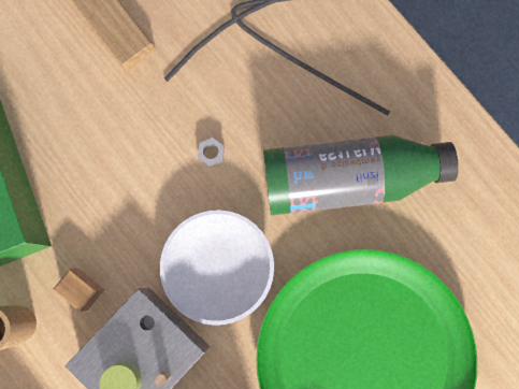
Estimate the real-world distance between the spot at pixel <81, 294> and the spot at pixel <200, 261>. roughly 9 cm
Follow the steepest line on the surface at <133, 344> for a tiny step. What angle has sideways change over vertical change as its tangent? roughly 90 degrees
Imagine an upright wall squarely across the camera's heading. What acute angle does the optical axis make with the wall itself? roughly 8 degrees
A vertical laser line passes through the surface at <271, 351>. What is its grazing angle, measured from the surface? roughly 62 degrees
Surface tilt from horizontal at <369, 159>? roughly 10 degrees
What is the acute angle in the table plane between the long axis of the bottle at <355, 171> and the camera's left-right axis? roughly 6 degrees
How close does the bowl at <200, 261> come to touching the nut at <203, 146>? roughly 4 cm
